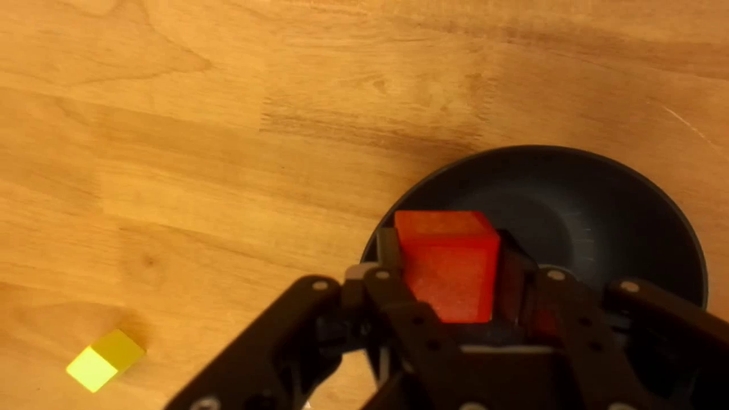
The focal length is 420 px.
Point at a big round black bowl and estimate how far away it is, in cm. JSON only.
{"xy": [590, 218], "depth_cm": 24.4}
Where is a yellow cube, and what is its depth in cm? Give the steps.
Pixel: (112, 353)
Edge pixels: (92, 344), (116, 375)
Size in the image = √((116 − 92)² + (375 − 344)²) = 39 px
Real size ≈ 2.9 cm
Distance from the camera = focal length × real size ÷ size in the image = 420 × 2.9 ÷ 39 = 31.2 cm
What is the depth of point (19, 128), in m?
0.29
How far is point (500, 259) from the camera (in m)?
0.15
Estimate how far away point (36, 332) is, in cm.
34.4
